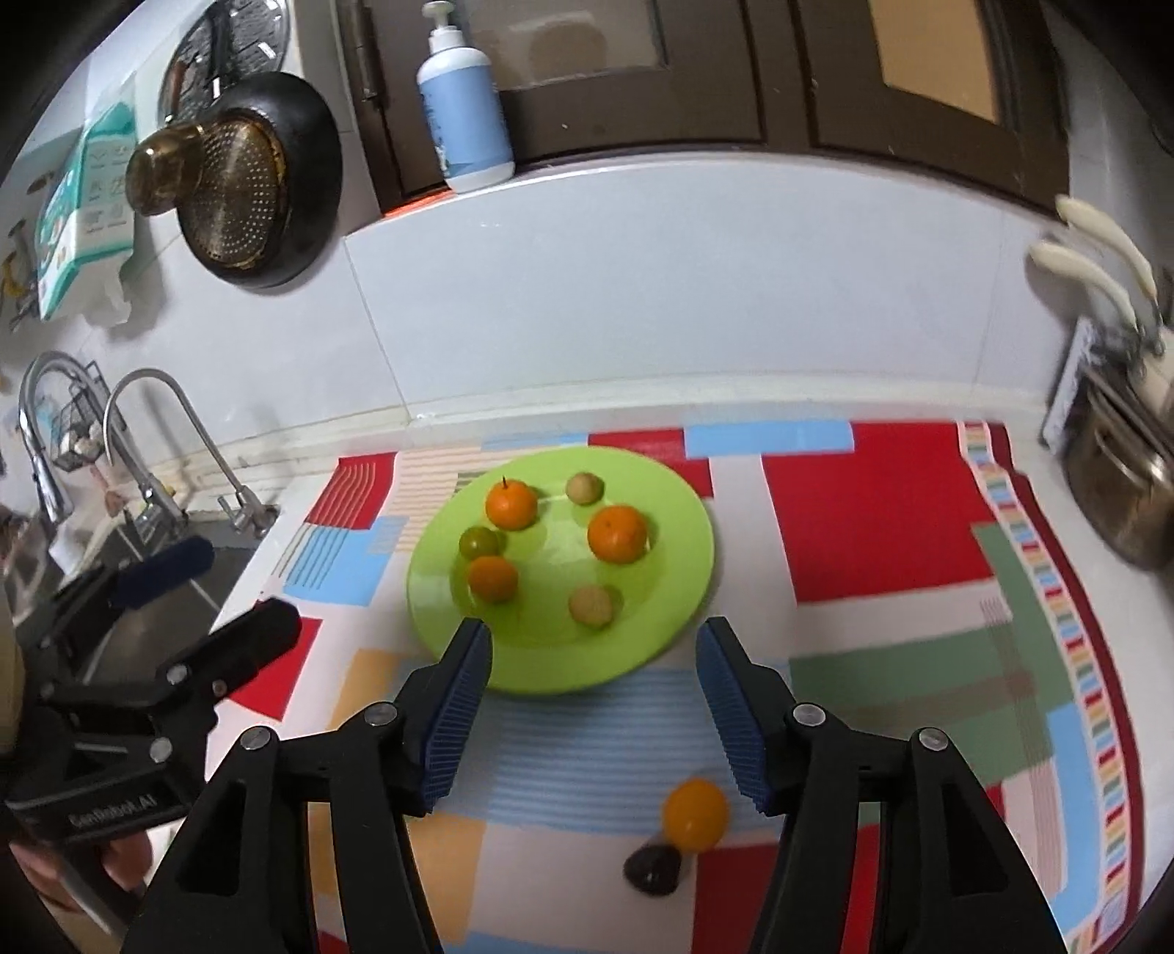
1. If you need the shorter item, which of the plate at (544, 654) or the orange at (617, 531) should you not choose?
the plate
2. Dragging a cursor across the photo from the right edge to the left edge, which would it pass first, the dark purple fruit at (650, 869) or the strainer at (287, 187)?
the dark purple fruit
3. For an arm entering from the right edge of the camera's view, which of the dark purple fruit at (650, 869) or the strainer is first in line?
the dark purple fruit
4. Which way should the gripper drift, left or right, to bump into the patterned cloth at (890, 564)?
right
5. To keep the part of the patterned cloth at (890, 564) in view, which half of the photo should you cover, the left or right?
left
